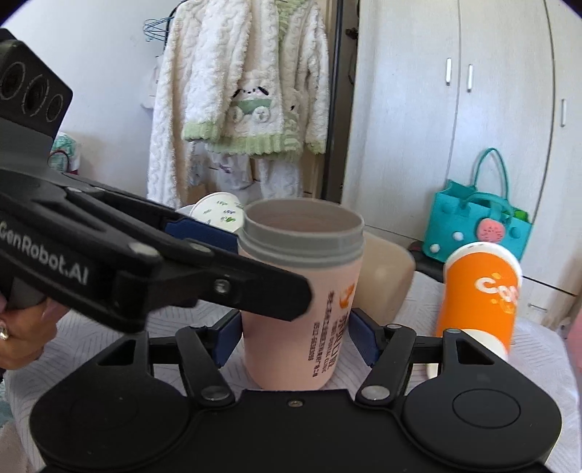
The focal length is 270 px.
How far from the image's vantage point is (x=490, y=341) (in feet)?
0.434

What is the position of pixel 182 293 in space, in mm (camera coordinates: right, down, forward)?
(-28, 10, 65)

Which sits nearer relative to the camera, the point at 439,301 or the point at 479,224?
the point at 439,301

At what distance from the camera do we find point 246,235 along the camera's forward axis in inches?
4.28

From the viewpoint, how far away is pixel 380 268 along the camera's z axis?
0.194 m

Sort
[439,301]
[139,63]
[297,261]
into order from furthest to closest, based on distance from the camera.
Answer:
[139,63]
[439,301]
[297,261]

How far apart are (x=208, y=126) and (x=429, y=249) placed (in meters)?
0.665

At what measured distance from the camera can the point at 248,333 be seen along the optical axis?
0.418 ft

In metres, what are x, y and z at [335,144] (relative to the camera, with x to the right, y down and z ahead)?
(0.161, -0.410, 0.950)

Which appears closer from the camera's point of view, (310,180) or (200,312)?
(200,312)

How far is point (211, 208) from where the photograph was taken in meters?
0.283

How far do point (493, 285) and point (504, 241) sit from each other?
0.541 metres

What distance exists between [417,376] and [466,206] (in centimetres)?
56.9

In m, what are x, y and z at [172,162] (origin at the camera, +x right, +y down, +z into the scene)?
(-0.400, -0.305, 0.810)

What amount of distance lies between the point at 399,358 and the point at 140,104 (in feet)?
4.878

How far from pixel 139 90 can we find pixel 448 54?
1.339 m

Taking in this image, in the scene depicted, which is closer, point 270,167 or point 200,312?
point 200,312

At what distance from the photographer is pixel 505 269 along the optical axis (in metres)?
0.187

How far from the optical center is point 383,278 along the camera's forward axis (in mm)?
190

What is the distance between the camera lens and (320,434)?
0.044 meters

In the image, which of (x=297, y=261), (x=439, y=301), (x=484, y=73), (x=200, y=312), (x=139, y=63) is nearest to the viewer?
(x=297, y=261)

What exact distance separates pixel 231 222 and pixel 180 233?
10.7 cm

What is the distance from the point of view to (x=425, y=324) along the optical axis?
0.752ft
